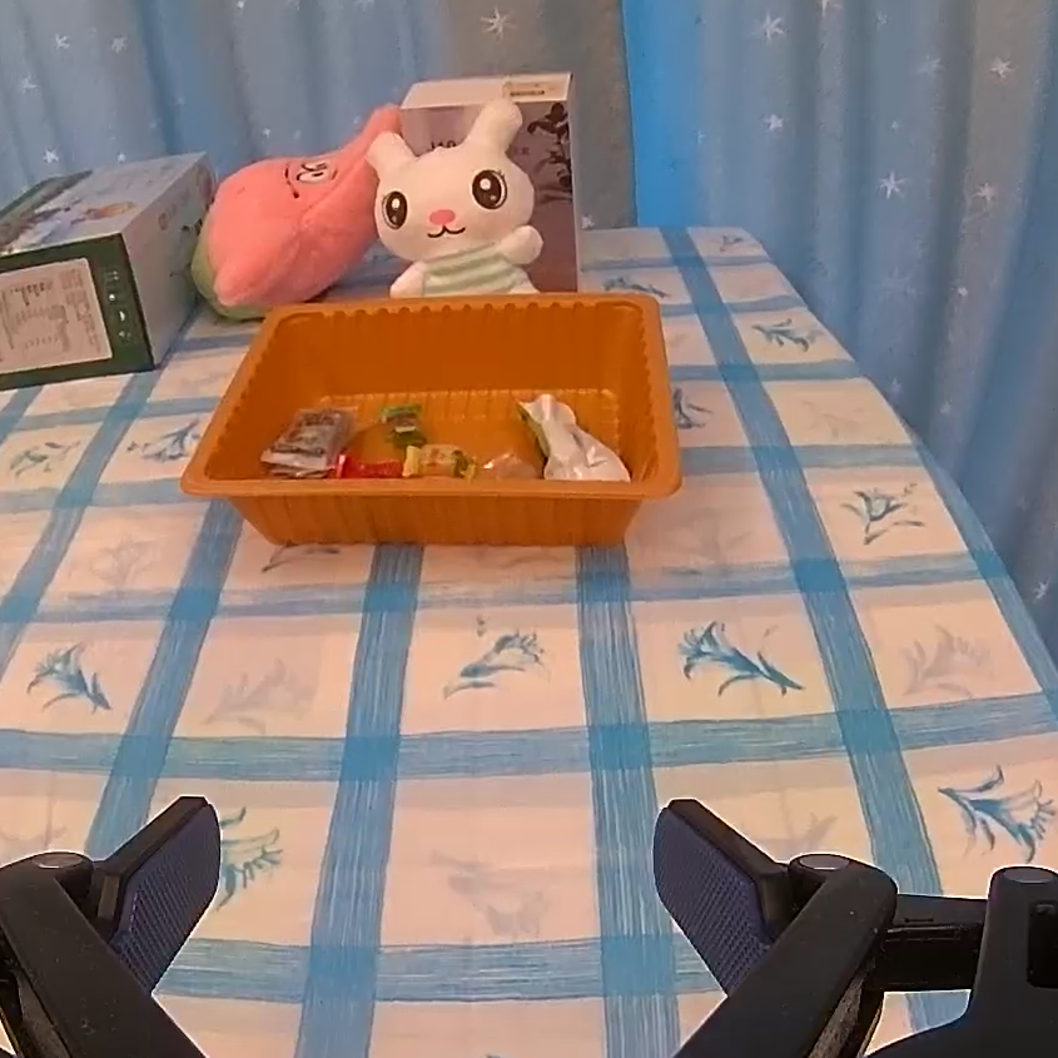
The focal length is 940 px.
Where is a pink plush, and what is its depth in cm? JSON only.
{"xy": [291, 234], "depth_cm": 73.5}
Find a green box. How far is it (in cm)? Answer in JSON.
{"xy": [65, 303], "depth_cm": 71.2}
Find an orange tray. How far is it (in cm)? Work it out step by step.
Position in the image: (641, 378)
Edges: (210, 419), (674, 419)
Size in the image = 674 - 210 = 464 px
Actual size ≈ 27.3 cm
Distance from the camera = focal length × actual size / size in the image = 940 × 27.3 / 464 = 55.3 cm
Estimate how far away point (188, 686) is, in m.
0.480
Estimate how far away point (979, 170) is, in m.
0.720
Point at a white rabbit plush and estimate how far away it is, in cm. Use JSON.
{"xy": [460, 215], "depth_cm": 64.5}
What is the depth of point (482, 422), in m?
0.623
